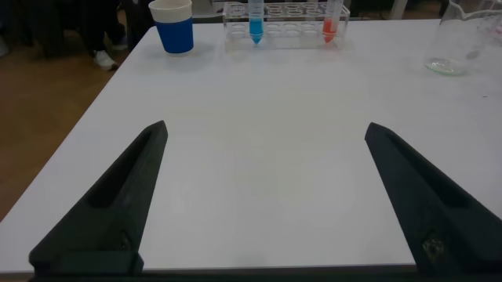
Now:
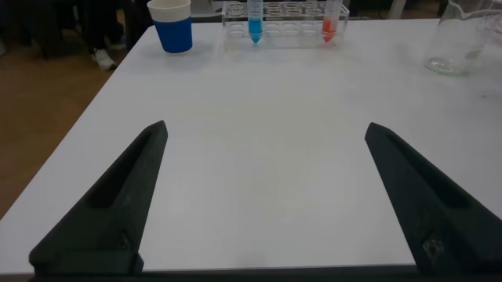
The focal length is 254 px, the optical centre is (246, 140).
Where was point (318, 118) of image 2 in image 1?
[319, 118]
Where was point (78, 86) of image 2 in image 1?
[79, 86]
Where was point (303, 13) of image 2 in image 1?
[304, 14]
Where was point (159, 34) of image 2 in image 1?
[160, 35]
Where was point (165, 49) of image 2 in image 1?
[166, 50]
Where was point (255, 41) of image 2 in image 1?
[256, 42]
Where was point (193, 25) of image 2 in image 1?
[194, 26]
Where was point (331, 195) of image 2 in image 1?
[331, 195]
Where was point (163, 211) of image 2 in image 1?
[164, 210]
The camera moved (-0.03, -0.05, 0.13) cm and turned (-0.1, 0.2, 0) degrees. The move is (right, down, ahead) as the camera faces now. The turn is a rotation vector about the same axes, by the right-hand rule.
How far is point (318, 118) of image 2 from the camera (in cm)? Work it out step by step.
Same point in image 1: (319, 118)
Lens distortion: small
Without the rotation = (319, 118) rotated by (0.1, -0.2, 0) degrees = (318, 118)
Parallax in x = 318 - 318 = 0 px, too small to triangulate
Estimated depth ≈ 35.3 cm
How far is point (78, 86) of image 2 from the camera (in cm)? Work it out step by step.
Same point in image 1: (79, 86)
Lens distortion: small
Without the rotation = (79, 86) rotated by (0.1, -0.2, 0) degrees = (78, 85)
Parallax in y = 85 - 86 = -1 px, too small to triangulate
Estimated depth ≈ 178.9 cm
